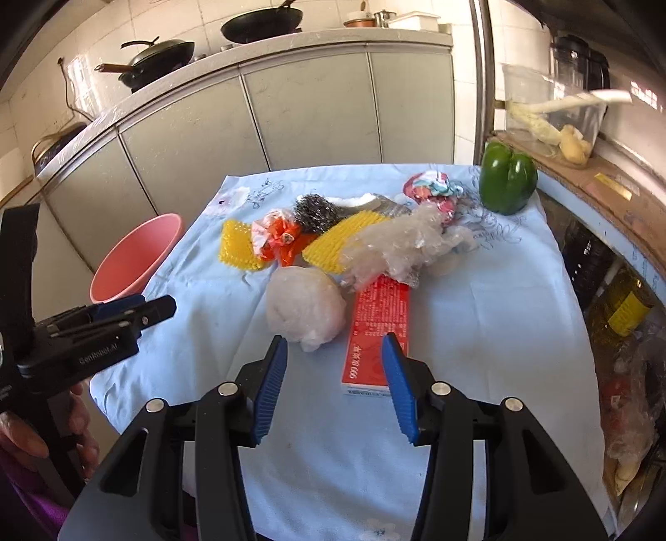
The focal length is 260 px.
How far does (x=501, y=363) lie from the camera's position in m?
0.155

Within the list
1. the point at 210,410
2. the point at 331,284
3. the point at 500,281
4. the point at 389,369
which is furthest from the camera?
the point at 500,281

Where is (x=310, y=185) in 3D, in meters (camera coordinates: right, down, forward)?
(-0.036, -0.136, 0.372)

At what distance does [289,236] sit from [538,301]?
0.808 feet

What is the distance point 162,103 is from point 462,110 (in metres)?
1.038

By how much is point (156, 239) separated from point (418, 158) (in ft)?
3.057

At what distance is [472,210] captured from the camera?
282 millimetres

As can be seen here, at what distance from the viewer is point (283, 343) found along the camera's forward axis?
11.7 cm

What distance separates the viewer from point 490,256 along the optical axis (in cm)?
22.8

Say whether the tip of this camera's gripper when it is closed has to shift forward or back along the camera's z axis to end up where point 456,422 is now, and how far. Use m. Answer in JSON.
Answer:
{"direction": "back", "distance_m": 0.070}

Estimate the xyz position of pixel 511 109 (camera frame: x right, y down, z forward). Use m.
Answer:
(0.348, -0.325, 0.332)

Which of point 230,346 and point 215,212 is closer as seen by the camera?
point 230,346

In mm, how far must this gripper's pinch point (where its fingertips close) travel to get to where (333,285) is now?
65

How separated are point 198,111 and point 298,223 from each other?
1.970 ft

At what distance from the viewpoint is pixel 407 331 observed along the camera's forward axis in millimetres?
168

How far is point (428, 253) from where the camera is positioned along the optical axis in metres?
0.167

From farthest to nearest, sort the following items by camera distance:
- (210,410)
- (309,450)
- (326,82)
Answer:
(326,82) → (309,450) → (210,410)

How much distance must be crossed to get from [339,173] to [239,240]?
198 millimetres

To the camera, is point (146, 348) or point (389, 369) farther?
point (146, 348)

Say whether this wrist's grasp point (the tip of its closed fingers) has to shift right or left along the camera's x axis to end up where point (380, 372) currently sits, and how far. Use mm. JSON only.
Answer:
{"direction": "right", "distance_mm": 28}

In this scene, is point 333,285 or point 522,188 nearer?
point 333,285

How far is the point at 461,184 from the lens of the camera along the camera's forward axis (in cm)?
31.3

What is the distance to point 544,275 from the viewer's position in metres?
0.196

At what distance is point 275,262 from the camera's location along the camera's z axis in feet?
0.893

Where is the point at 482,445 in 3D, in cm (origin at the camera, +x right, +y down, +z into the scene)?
(9.6, 11.1, 11.8)

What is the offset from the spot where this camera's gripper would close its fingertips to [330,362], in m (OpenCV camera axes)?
(-0.004, 0.029, 0.056)

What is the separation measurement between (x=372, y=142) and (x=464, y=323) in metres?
0.792
